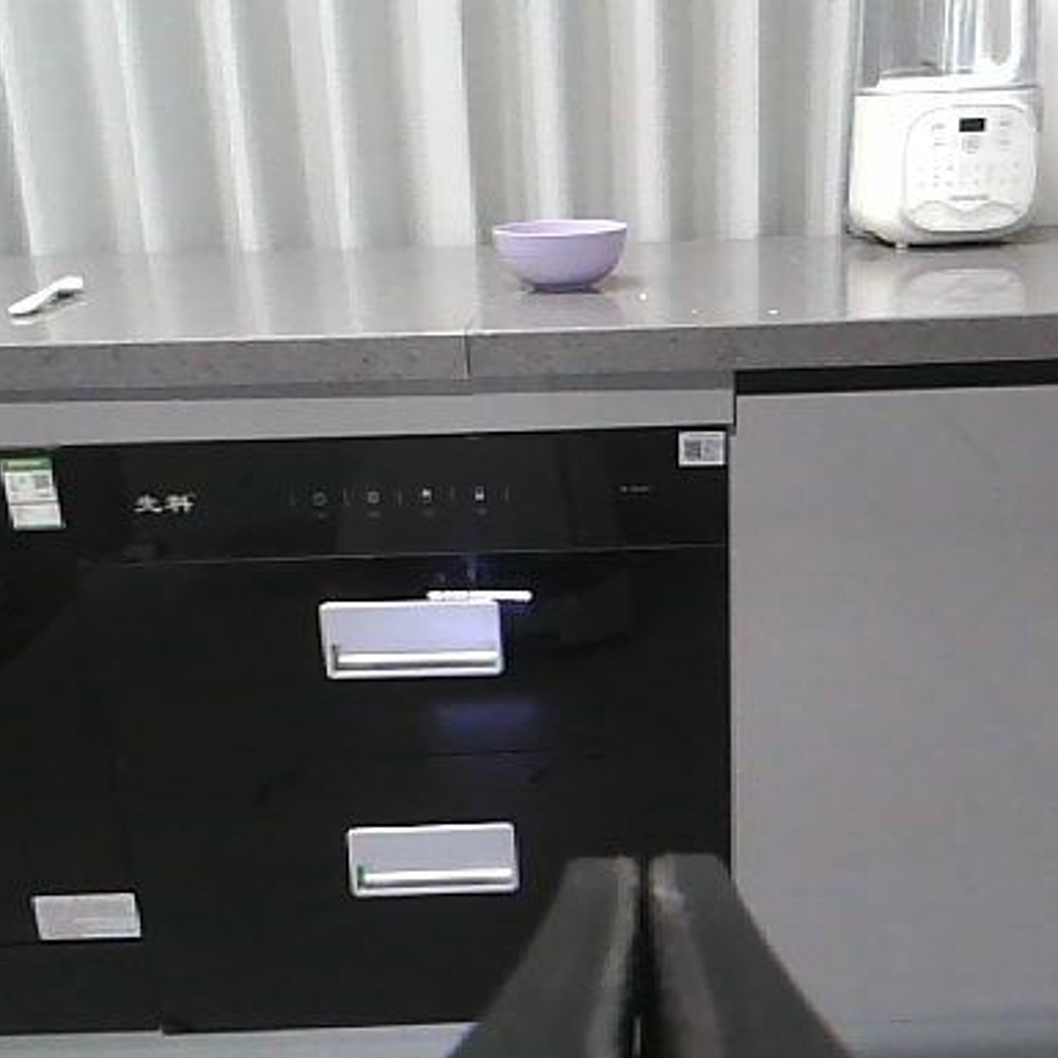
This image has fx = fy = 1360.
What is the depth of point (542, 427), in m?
1.173
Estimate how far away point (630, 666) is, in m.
1.261
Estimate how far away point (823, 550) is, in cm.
121.4
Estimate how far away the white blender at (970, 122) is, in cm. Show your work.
Actual size ≈ 20.1 cm
Edge pixels: (853, 122), (1037, 122)
Size in the image = 1037 − 853 = 184 px
Distance = focal length × actual size / size in the image = 1360 × 20.1 / 184 = 148.6 cm
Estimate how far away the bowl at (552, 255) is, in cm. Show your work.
Actual size ≈ 11.3 cm
Edge pixels: (501, 255), (619, 255)
Size in the image = 619 − 501 = 118 px
Distance = focal length × actual size / size in the image = 1360 × 11.3 / 118 = 130.2 cm
